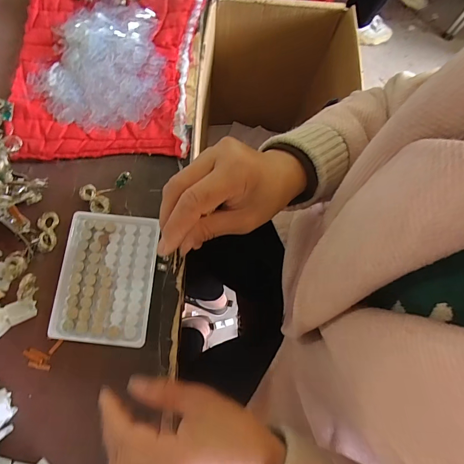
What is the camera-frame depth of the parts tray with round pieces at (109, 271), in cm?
33.7
